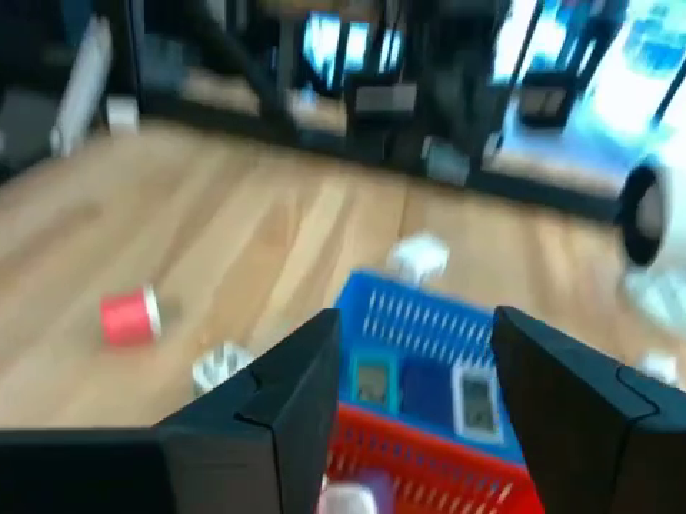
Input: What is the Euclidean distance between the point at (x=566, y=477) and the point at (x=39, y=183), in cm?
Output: 53.8 cm.
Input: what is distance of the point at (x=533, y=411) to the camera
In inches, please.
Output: 3.3 in.
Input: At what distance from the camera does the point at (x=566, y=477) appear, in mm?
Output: 72 mm.
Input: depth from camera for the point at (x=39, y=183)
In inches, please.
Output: 18.9 in.
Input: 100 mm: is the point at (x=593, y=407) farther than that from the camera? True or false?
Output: False.
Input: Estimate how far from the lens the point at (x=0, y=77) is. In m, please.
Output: 0.647 m.
